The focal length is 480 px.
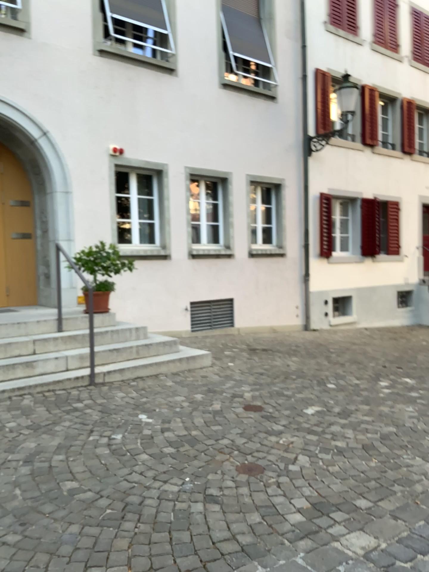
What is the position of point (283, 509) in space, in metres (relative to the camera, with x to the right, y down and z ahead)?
(0.38, 1.26, 2.62)

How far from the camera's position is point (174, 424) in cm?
389

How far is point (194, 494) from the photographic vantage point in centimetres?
280

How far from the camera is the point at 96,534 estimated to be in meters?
2.39

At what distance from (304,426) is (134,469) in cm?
147

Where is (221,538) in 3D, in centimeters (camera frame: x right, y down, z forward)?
(4, 131, 242)

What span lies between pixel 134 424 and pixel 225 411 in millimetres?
817

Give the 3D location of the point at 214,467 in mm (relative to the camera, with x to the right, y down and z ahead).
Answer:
(6, 1237, 3166)

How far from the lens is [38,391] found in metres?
4.78

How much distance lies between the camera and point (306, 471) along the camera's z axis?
316 cm

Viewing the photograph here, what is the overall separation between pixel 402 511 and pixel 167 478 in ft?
4.52

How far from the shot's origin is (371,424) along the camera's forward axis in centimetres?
390

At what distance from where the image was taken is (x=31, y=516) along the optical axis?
2518 mm

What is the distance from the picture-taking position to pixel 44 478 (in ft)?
9.62

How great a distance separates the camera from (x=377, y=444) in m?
3.64
